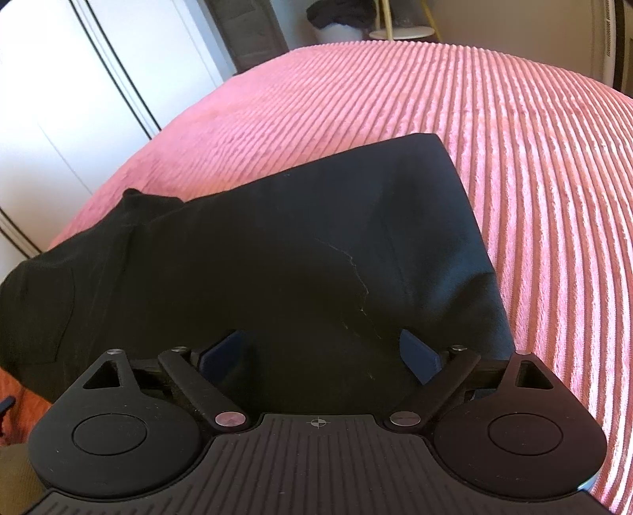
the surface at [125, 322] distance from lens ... 0.184m.
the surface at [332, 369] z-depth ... 0.139m.
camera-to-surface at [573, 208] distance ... 0.167m.
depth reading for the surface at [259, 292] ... 0.171m.
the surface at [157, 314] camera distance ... 0.181m.
